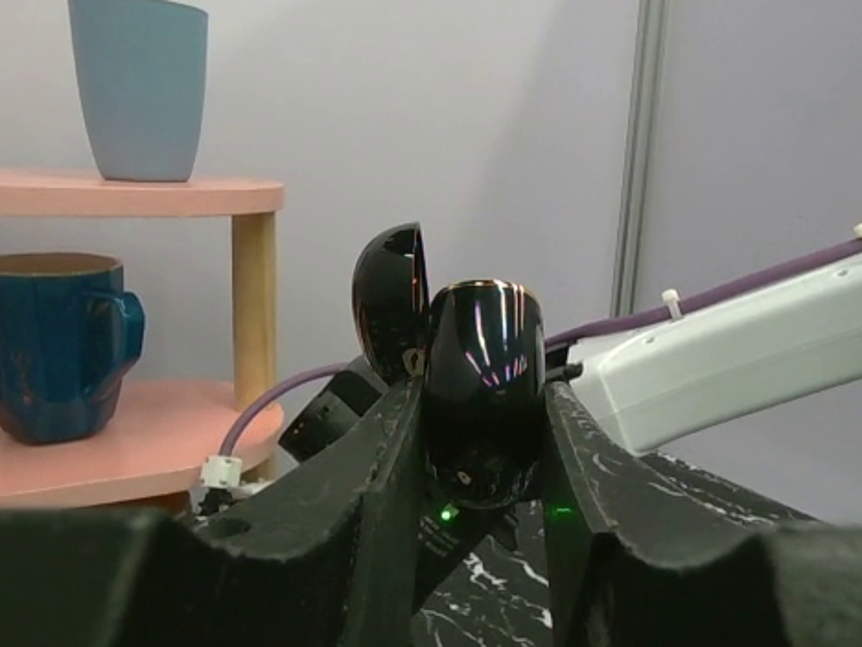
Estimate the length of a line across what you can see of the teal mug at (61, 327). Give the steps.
Actual size: about 12.2 cm
Opposite edges: (50, 254), (78, 438)
Apparent size = sqrt((78 - 50)^2 + (438 - 254)^2) = 186 px
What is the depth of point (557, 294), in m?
1.03
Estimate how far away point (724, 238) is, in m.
0.96
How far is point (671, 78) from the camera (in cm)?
100.8
